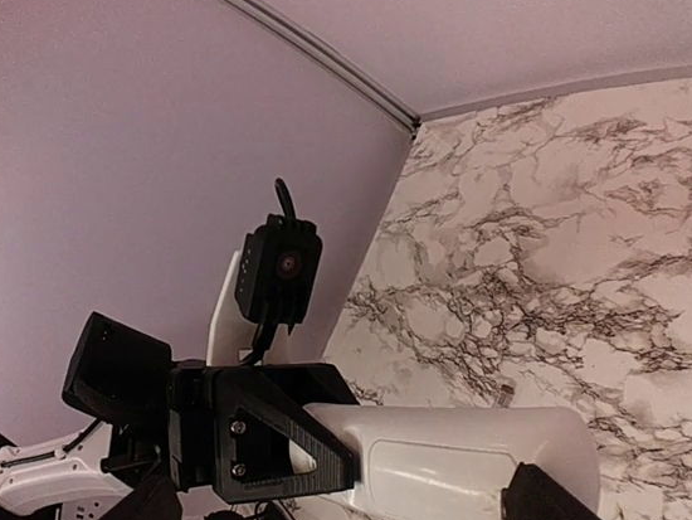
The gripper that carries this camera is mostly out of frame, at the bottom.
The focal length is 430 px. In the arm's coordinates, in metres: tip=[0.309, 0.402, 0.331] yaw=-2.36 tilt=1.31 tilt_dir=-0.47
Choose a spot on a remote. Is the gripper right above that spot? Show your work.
Remote: at (472, 465)
Going straight down, the gripper lands at: (446, 508)
Error right in the picture: about 0.014 m
Error up in the picture: about 0.010 m
Picture right, in the arm's axes = (cos(yaw), sin(yaw)) = (cos(-2.36), sin(-2.36)) = (-0.710, -0.704)
Picture up, in the arm's axes = (-sin(yaw), cos(yaw)) = (0.704, -0.710)
Move = error right * picture right + error up * picture up = 0.014 * (-0.710, -0.704) + 0.010 * (0.704, -0.710) = (-0.003, -0.017) m
New position = tip + move = (0.309, 0.402) + (-0.003, -0.017) = (0.306, 0.385) m
Length of the move = sqrt((-0.003)^2 + (-0.017)^2) = 0.017 m
Lined up (within 0.02 m)? 0.017 < 0.02, so yes
